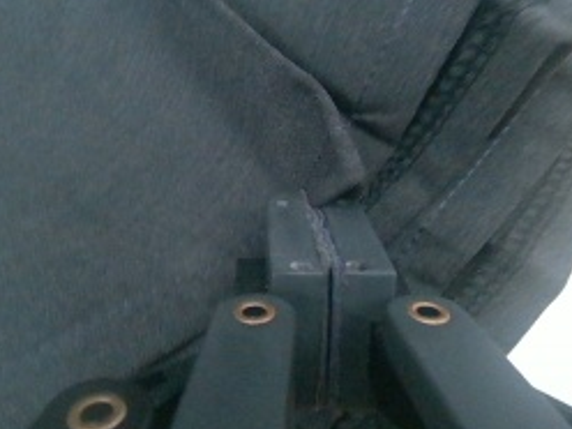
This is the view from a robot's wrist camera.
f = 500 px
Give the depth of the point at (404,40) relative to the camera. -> 4.2 in
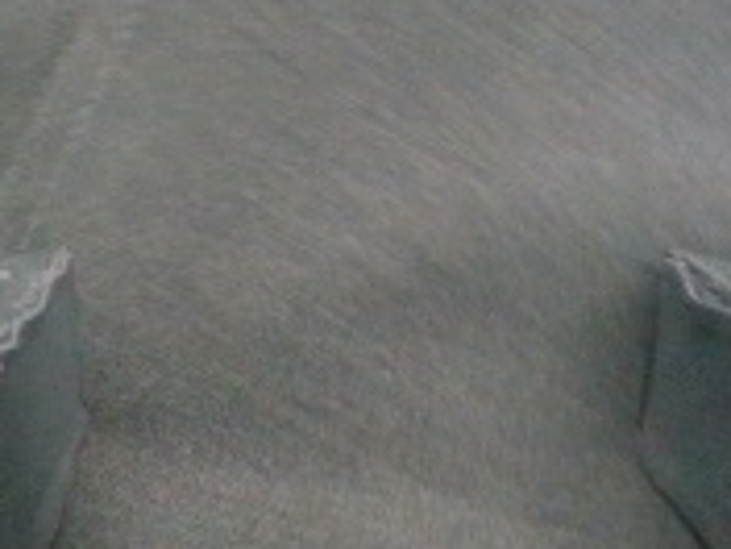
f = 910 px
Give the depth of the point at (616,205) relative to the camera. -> 5.0 in
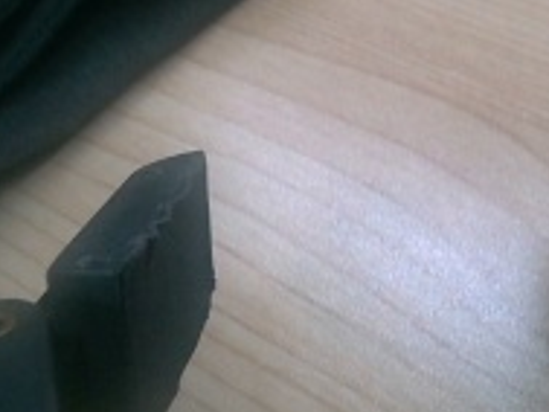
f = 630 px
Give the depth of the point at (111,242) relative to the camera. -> 2.9 in
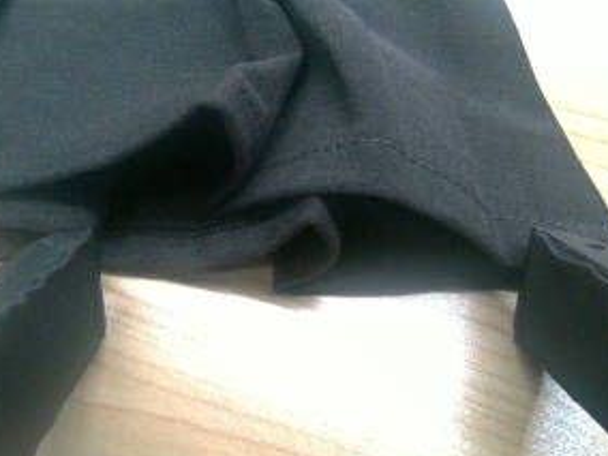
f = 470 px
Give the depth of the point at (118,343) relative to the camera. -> 3.8 in
